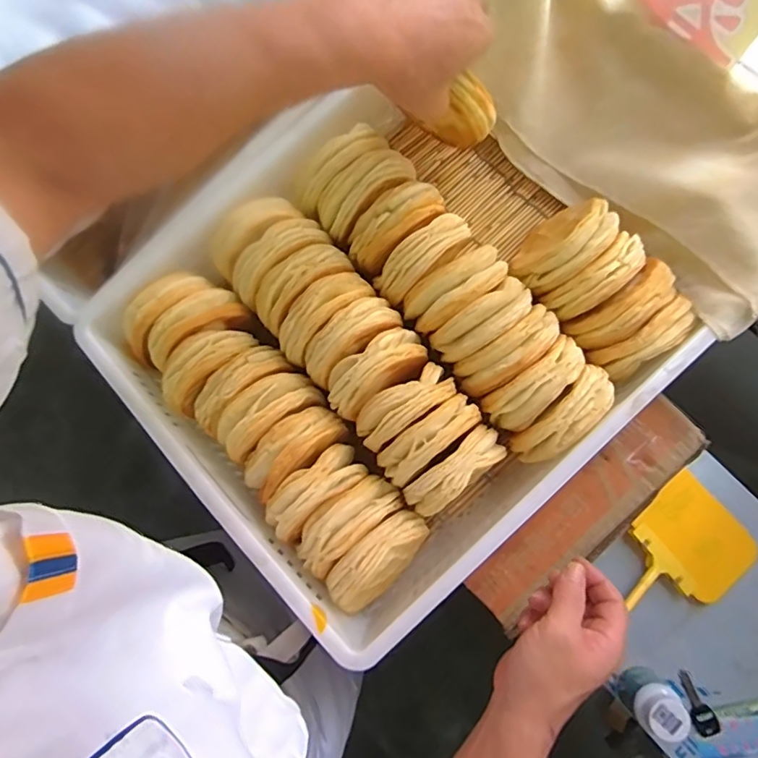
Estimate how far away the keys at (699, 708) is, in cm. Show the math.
Edges: (679, 670), (712, 736)
Physical size ≈ 8.3 cm
Size in pixels = √((712 - 679)² + (736 - 670)²) = 74 px
Focal length ≈ 540 px
Depth = focal length × physical size / size in pixels = 540 × 8.3 / 74 = 60.6 cm
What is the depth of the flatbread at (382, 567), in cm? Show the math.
Edges: (333, 603), (422, 519)
Physical size ≈ 11.6 cm
Size in pixels = √((422 - 333)² + (603 - 519)²) = 122 px
Depth = focal length × physical size / size in pixels = 540 × 11.6 / 122 = 51.3 cm
